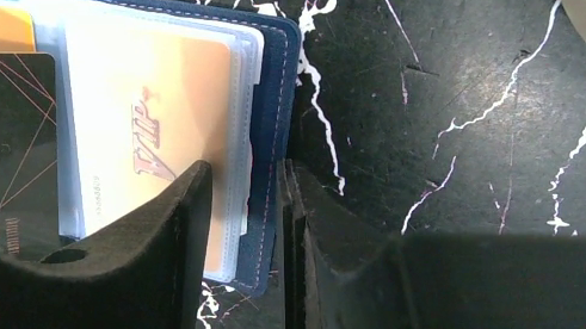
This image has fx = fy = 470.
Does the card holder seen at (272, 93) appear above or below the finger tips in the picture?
above
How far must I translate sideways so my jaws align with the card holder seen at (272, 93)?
right: 9 millimeters
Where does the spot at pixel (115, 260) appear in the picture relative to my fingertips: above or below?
below
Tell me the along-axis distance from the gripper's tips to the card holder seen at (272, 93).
13 millimeters
